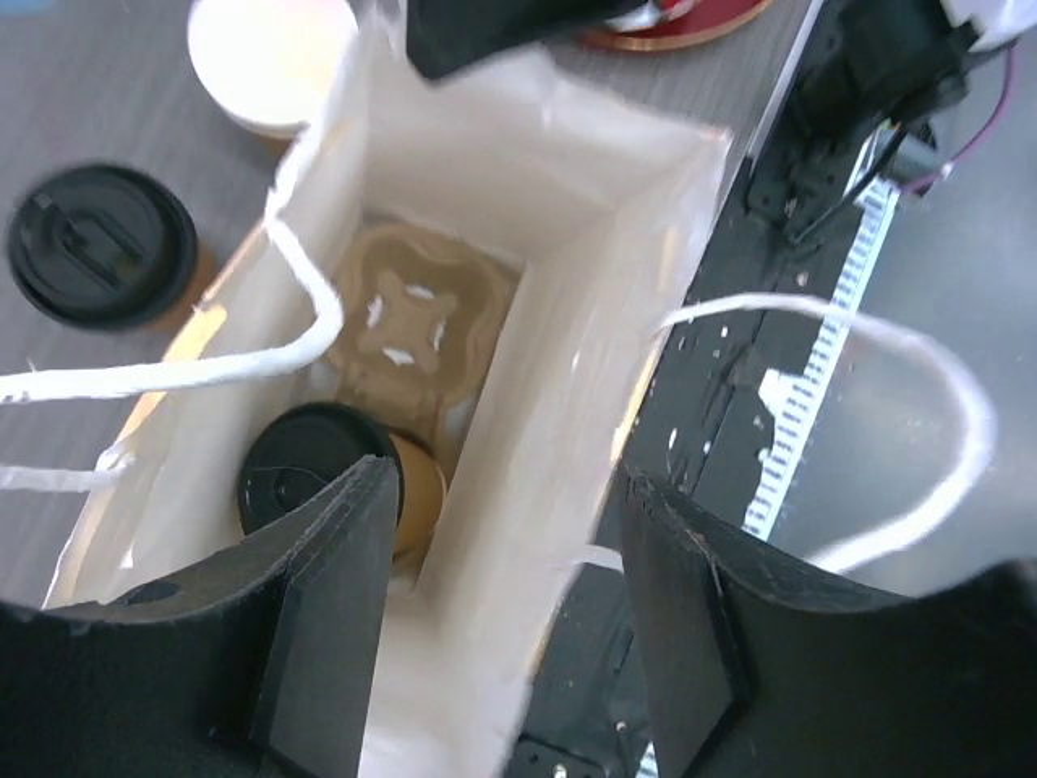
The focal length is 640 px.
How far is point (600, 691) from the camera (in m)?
0.443
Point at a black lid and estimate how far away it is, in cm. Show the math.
Location: (102, 242)
Edge pixels: (102, 166), (102, 328)
Span in pixels = 328 − 166 = 162 px
Physical span ≈ 8.3 cm
Distance from the camera = focal length × physical span ÷ span in pixels = 640 × 8.3 ÷ 162 = 32.8 cm
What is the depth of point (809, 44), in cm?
48.6
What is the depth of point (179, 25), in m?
0.428
